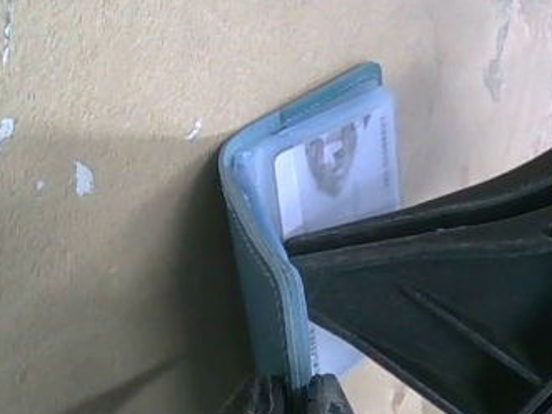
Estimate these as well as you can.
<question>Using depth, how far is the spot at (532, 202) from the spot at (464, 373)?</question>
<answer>The distance is about 0.05 m.</answer>
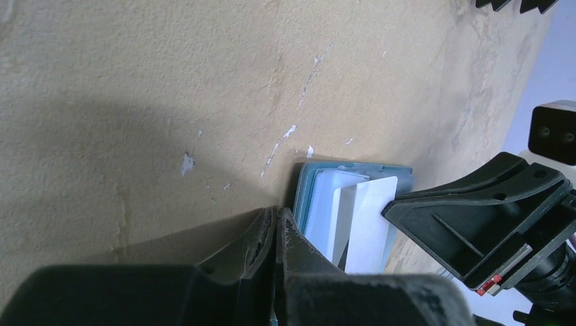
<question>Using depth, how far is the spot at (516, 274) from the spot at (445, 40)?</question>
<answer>The distance is about 0.19 m.</answer>
